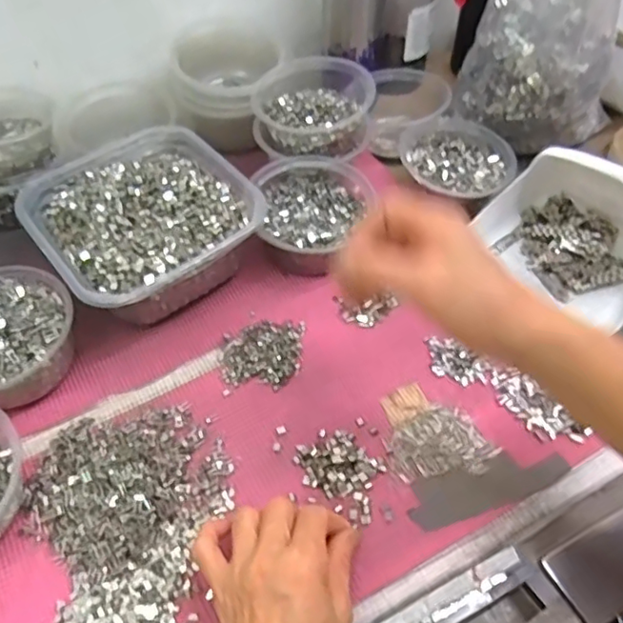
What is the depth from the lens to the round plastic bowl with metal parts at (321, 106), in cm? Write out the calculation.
Edge pixels: (251, 98), (375, 98)
Actual span across the view ≈ 12.3 cm
Span in the image = 375 - 251 = 124 px
Focal length ≈ 580 px
Depth = focal length * actual span / span in the image = 580 * 12.3 / 124 = 57.5 cm
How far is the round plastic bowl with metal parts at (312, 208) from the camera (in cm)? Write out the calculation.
Edge pixels: (253, 183), (370, 183)
Actual span across the view ≈ 10.9 cm
Span in the image = 370 - 253 = 117 px
Depth = focal length * actual span / span in the image = 580 * 10.9 / 117 = 54.0 cm
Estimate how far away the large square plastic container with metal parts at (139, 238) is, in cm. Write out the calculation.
Edge pixels: (59, 275), (239, 171)
Actual span across the view ≈ 18.8 cm
Span in the image = sqrt((239 - 59)^2 + (275 - 171)^2) = 208 px
Depth = focal length * actual span / span in the image = 580 * 18.8 / 208 = 52.4 cm
